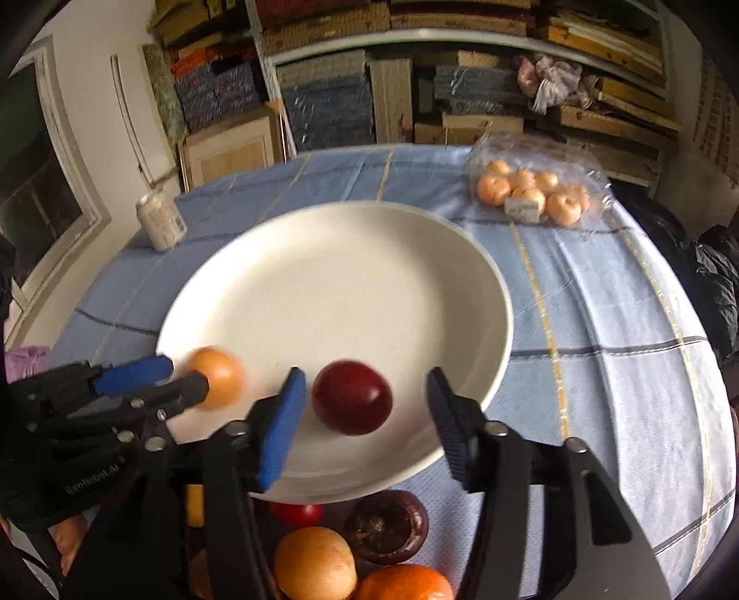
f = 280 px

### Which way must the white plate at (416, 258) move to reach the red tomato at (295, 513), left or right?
Left.

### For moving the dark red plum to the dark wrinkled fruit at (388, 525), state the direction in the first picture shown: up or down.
Down.

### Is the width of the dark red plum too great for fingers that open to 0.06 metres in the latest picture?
No.

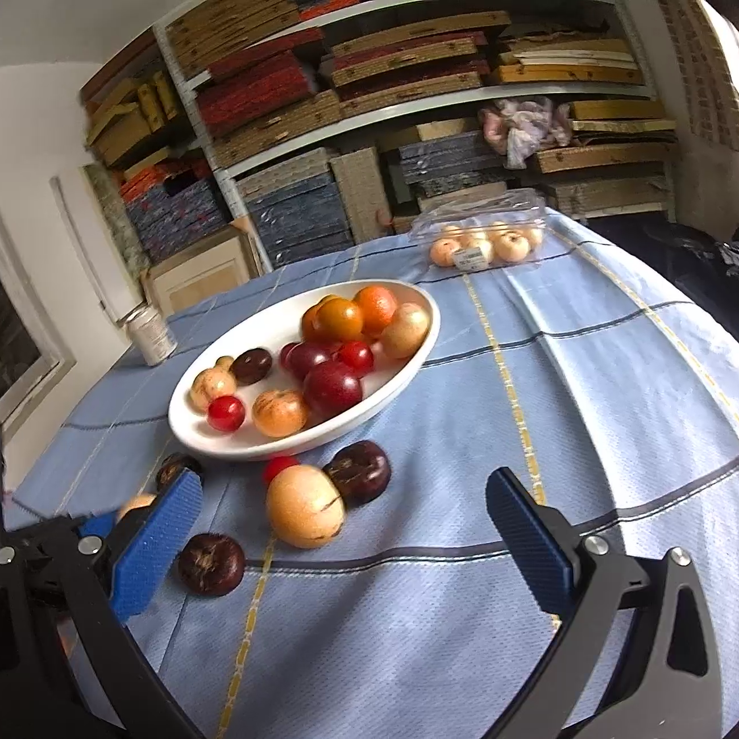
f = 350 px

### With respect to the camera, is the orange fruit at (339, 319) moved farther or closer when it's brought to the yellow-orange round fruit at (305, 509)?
Closer.

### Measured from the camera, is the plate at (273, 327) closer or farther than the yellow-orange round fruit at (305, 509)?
Farther.

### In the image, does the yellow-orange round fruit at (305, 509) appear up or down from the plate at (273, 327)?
Down.

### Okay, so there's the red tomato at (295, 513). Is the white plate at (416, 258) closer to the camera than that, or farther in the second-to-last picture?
Farther.

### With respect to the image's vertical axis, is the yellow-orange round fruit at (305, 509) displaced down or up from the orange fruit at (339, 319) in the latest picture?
Down.

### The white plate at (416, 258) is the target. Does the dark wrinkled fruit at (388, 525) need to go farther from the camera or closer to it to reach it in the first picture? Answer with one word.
Farther.

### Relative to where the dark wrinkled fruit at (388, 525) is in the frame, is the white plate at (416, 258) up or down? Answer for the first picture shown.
Up.

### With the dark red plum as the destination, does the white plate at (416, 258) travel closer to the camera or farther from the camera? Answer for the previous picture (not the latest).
Closer.

